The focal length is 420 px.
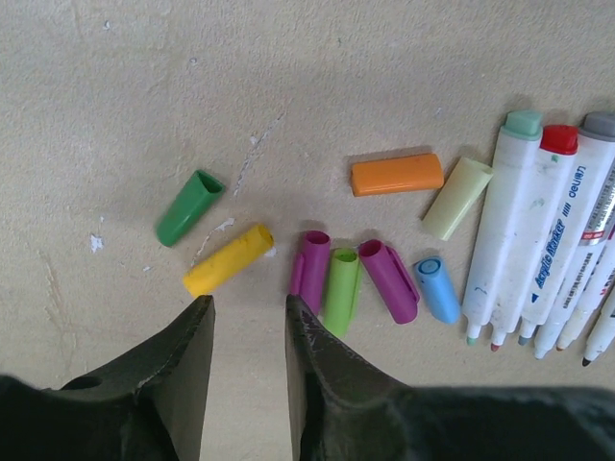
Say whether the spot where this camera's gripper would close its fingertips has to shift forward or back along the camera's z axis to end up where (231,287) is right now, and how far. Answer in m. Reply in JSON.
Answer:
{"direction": "forward", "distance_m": 0.033}

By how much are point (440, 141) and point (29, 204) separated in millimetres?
155

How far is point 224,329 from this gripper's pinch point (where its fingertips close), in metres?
0.056

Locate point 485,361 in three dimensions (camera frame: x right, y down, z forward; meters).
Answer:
(0.092, 0.068, 0.221)

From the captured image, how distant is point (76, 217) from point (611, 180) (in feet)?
0.653

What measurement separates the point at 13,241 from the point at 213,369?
11.0cm

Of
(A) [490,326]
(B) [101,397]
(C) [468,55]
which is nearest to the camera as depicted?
(B) [101,397]

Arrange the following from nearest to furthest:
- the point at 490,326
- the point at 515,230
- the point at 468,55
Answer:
1. the point at 468,55
2. the point at 515,230
3. the point at 490,326

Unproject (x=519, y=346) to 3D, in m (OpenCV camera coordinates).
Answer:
(0.106, 0.059, 0.216)

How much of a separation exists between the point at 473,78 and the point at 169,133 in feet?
0.337

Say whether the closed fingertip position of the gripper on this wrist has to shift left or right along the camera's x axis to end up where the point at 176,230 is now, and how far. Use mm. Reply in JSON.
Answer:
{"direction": "left", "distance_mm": 30}

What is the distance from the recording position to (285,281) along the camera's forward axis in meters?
0.181

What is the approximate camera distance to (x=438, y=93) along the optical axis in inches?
5.56

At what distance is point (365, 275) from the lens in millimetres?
181

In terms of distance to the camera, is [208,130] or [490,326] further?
[490,326]

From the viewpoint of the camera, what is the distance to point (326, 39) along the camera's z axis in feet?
0.422

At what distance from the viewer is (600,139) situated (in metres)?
0.145

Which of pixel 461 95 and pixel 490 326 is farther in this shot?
pixel 490 326

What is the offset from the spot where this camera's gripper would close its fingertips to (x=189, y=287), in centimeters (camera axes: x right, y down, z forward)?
(-3.0, -0.1, 2.4)

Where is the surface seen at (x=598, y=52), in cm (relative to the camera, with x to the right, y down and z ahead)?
(9.2, -5.7, 13.9)

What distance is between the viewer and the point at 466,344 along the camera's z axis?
0.212 m

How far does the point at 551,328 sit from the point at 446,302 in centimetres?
5.9

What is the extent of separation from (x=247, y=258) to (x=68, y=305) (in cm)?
8.8

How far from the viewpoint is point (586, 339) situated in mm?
217

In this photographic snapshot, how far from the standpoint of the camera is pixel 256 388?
0.220 meters

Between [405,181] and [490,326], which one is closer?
[405,181]

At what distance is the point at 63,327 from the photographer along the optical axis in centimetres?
18.5
